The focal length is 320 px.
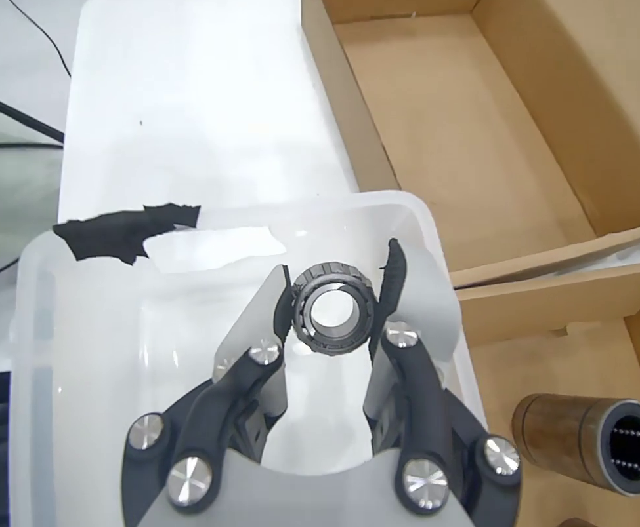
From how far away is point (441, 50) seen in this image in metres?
0.32

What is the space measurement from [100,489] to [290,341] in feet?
0.50

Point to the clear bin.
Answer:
(425,214)

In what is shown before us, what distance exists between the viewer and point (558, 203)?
0.897 feet

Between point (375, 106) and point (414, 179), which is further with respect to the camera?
point (375, 106)

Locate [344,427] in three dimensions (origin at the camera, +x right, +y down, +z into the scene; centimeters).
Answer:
(1.6, 11.1, 20.9)

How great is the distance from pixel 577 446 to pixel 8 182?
0.57 metres

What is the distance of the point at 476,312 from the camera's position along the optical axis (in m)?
0.18

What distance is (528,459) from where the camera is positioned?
20.5 cm

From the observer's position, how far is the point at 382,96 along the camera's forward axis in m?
0.30

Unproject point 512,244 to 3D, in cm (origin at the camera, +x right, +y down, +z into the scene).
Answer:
(16.1, -1.6, 25.8)

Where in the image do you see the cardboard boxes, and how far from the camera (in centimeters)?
(469, 130), 29.3 centimeters

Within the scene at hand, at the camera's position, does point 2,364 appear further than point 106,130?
Yes

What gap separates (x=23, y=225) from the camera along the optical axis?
37.9 cm

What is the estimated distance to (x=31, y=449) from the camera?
11.7 cm

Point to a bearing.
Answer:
[332,320]

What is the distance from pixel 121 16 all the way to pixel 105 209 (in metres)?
0.23

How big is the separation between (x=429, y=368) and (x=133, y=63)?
377 mm

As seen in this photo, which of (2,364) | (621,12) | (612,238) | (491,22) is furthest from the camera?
(2,364)

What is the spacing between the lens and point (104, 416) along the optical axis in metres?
0.20
